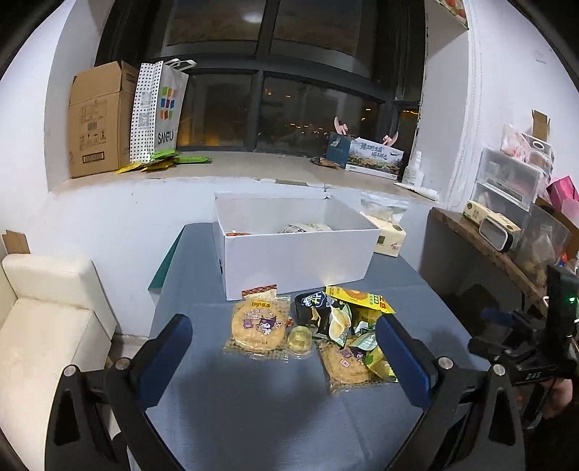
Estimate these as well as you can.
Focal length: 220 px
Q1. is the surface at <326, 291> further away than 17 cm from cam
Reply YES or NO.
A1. YES

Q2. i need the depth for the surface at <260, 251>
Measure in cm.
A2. 32 cm

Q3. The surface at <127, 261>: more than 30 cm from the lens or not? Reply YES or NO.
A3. YES

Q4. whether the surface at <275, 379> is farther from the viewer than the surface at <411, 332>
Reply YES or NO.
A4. NO

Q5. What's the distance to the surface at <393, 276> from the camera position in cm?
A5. 48 cm

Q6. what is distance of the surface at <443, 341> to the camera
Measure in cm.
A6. 31 cm

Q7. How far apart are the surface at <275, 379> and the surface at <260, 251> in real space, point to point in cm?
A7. 18 cm

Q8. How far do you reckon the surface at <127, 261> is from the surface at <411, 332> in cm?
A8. 78 cm

